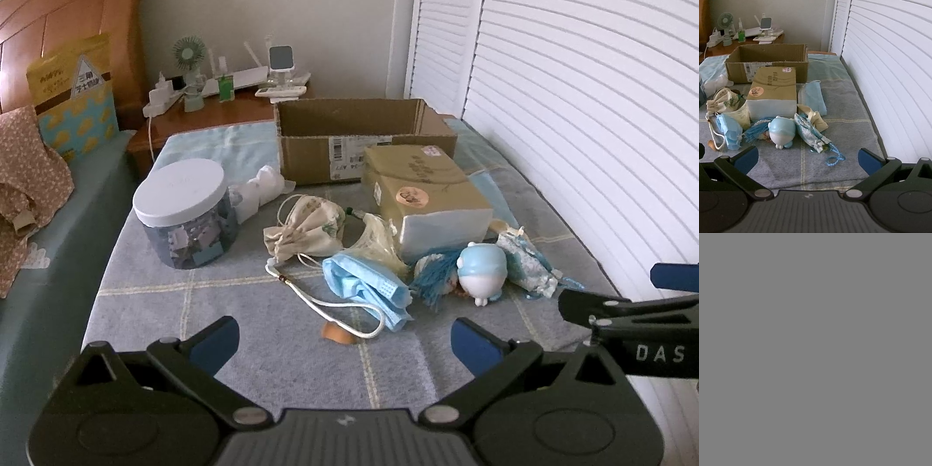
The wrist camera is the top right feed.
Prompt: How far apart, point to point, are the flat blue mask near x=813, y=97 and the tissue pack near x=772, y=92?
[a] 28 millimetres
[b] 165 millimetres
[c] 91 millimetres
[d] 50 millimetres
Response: [c]

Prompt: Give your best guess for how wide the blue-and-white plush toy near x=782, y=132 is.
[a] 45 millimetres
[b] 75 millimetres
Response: [a]

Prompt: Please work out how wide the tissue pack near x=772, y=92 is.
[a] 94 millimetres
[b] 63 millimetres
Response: [a]

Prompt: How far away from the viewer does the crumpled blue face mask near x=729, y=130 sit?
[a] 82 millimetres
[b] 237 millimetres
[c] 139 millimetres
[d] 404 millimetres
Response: [b]

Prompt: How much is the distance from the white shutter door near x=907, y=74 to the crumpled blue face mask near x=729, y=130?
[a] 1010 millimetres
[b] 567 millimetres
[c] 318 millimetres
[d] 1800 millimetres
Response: [c]

